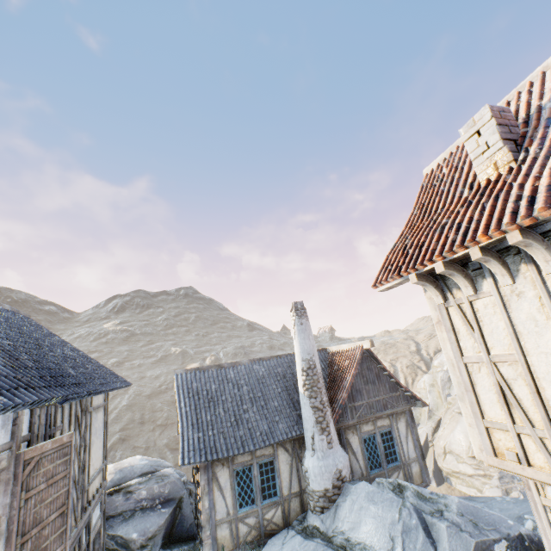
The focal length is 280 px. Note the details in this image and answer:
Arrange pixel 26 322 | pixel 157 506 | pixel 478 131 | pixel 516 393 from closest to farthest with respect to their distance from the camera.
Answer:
pixel 516 393 → pixel 478 131 → pixel 26 322 → pixel 157 506

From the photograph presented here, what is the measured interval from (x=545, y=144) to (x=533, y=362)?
2.93 meters

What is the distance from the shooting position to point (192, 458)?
9.20m

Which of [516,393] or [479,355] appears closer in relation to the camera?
[516,393]

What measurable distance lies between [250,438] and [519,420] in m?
8.67

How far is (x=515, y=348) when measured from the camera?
3.61 m

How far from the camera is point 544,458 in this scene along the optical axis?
3.41 m

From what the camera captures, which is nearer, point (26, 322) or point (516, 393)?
point (516, 393)

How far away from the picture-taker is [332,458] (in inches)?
384

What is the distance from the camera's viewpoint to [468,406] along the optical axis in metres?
4.36

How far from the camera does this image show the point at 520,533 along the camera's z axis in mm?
6852

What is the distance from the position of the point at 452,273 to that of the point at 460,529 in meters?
7.26

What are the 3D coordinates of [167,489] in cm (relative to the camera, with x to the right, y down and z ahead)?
(-413, 818, 1053)

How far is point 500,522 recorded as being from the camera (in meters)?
7.07

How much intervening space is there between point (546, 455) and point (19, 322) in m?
11.4

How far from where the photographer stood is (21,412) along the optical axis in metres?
3.88

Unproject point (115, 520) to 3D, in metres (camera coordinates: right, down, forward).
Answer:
(-5.50, 8.43, 9.48)

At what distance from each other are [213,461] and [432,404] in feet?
115

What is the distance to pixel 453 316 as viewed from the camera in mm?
4484

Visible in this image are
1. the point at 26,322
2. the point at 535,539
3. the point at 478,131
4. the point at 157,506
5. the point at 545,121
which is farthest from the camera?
the point at 157,506

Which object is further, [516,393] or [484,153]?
[484,153]

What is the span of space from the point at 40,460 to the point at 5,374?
184cm

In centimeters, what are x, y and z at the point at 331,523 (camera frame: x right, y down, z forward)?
(180, 789, 878)
